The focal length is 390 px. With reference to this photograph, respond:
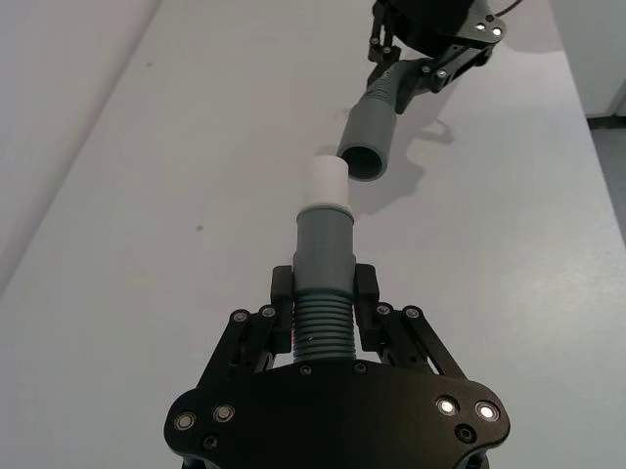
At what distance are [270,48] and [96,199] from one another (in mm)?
263

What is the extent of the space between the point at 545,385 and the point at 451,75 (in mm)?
199

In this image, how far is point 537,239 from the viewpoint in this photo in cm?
27.3

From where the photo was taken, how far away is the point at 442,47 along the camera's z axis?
25.0cm

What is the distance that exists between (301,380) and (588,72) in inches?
45.90

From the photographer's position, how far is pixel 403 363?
12.5cm

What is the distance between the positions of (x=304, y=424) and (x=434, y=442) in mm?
31

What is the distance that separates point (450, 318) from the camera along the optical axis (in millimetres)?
254

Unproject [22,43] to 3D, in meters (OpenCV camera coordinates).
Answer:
(-0.285, -0.181, 0.374)

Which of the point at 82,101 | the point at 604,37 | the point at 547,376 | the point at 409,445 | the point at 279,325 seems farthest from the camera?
the point at 604,37

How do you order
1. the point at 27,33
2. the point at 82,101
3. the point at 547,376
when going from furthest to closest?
the point at 82,101 > the point at 27,33 > the point at 547,376

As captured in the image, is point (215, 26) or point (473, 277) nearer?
point (473, 277)

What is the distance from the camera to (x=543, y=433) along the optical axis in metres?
0.212

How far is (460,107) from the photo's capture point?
35.5 centimetres

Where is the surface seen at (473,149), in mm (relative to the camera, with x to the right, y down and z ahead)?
(135, -68, 326)

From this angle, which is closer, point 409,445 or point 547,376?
point 409,445

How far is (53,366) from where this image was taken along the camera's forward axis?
0.287 meters

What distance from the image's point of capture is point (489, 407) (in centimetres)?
10.1

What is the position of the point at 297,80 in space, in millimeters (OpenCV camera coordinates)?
(-18, -161, 419)

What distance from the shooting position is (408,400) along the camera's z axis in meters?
0.100

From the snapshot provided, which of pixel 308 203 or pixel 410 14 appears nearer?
pixel 308 203

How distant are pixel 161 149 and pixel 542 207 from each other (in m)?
0.352

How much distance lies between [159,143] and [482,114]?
0.319 meters
